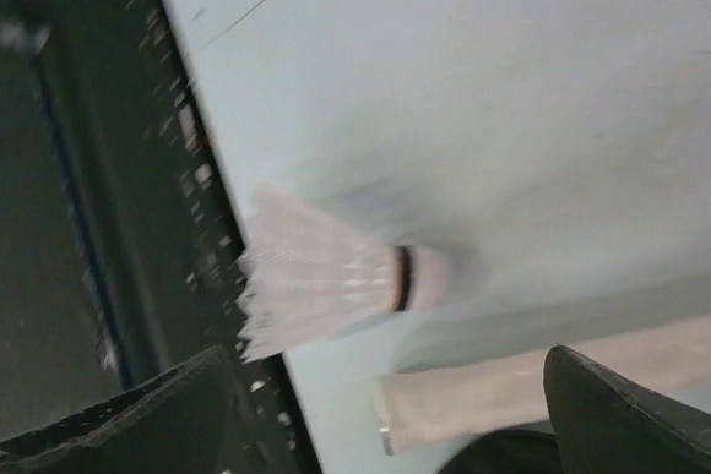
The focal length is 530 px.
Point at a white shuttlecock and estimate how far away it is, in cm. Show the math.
Position in the image: (331, 278)
Edges: (247, 276), (450, 276)
Apparent size = 450 − 247 = 203 px
Real size ≈ 8.6 cm
Depth = focal length × real size / apparent size = 530 × 8.6 / 203 = 22.5 cm
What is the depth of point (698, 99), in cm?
22.6
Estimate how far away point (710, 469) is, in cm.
7.1
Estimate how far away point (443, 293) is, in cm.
22.1
